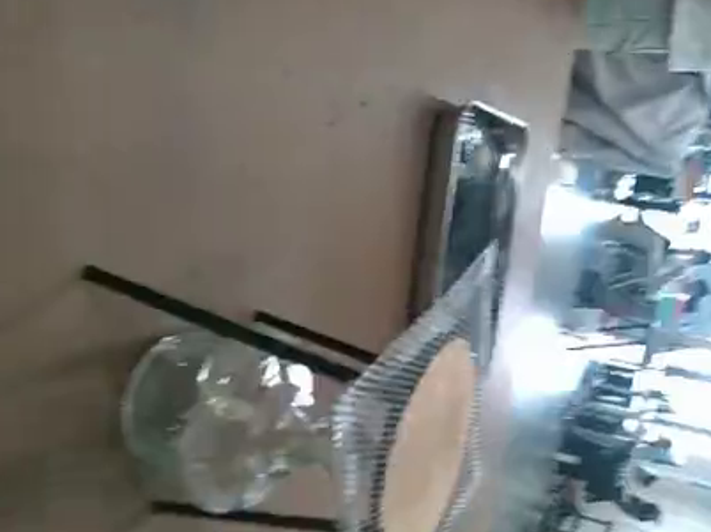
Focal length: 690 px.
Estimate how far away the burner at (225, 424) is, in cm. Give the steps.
Real size ≈ 7.9 cm
Endpoints: (123, 401), (311, 444)
Size in pixels = √((311 − 123)² + (444 − 401)²) = 193 px
Distance from the camera = focal length × real size / size in pixels = 690 × 7.9 / 193 = 28.2 cm
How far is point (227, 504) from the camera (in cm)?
27.2
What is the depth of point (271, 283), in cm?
35.7
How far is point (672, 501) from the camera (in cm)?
631.1
